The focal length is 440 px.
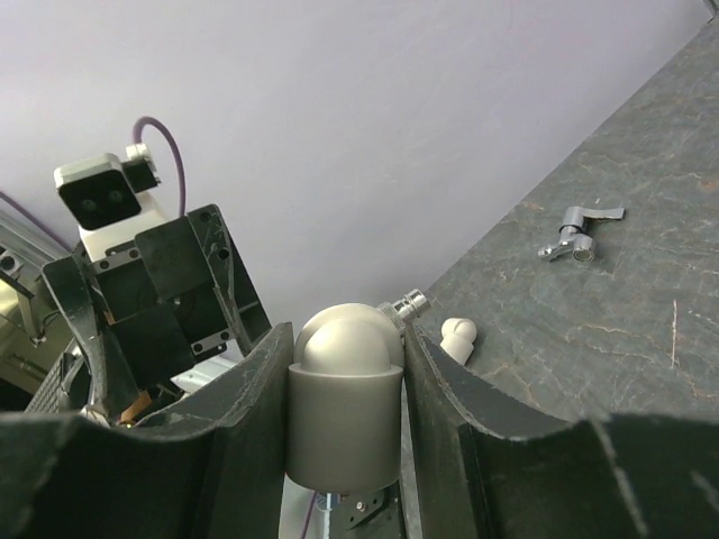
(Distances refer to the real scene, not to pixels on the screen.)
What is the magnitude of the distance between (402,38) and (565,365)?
1.695 ft

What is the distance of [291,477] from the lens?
117 mm

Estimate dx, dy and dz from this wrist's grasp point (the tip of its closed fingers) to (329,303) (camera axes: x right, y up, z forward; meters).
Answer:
(-0.052, -0.044, 0.702)

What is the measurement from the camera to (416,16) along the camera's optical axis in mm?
643

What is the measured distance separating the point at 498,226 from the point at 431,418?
648 millimetres

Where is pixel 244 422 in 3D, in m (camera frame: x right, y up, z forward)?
(-0.020, -0.026, 0.076)

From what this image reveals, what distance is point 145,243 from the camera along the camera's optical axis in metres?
0.292

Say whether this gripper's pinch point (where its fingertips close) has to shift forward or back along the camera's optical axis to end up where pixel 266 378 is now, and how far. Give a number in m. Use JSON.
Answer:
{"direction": "back", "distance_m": 0.050}

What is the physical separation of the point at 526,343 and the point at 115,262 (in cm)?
40.6

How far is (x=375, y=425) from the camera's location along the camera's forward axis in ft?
0.376

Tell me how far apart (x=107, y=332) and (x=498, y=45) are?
25.95 inches

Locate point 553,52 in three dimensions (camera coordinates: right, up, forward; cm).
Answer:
(30.0, 33.4, 66.7)

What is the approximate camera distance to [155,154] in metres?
0.721

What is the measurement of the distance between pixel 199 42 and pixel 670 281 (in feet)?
2.216

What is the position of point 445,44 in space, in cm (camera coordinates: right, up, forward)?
(13.3, 34.2, 66.0)

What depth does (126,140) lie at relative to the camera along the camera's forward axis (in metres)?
0.711

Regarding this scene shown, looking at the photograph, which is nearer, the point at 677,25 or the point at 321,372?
the point at 321,372

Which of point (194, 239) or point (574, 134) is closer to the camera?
point (194, 239)

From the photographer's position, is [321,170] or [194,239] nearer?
[194,239]

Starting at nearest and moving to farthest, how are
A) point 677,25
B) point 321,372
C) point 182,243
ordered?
point 321,372 < point 182,243 < point 677,25

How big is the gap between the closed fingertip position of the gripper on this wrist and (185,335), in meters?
0.198

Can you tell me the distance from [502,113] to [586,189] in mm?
210

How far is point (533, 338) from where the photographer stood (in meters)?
0.477

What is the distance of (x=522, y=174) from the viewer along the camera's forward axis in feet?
2.454

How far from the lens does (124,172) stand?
0.969 ft

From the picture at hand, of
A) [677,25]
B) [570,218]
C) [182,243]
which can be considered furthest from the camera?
[677,25]

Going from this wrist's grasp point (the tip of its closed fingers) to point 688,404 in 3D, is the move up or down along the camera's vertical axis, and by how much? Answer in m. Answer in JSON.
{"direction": "down", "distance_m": 0.076}
